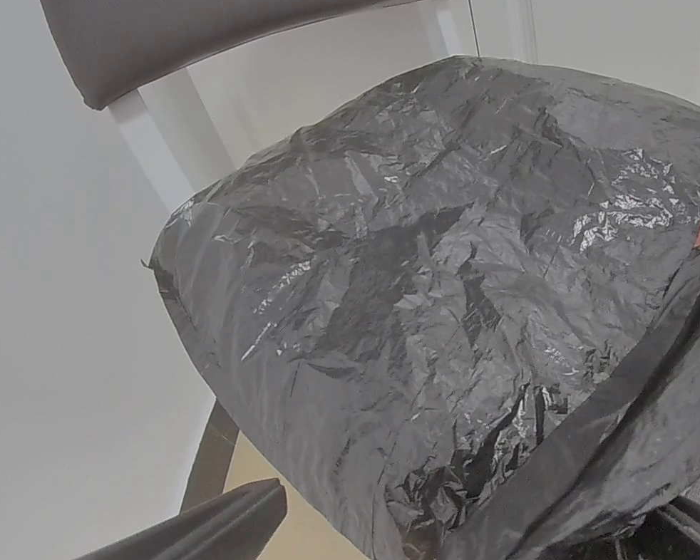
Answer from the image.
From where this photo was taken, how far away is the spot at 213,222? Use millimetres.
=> 242 mm, roughly.
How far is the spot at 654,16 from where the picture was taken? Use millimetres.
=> About 314 mm.
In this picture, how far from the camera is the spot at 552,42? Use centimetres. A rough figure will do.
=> Approximately 38 cm.
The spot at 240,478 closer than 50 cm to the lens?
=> No
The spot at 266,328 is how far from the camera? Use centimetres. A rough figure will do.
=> I'd say 18 cm.
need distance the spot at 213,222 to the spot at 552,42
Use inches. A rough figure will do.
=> Roughly 18 in.
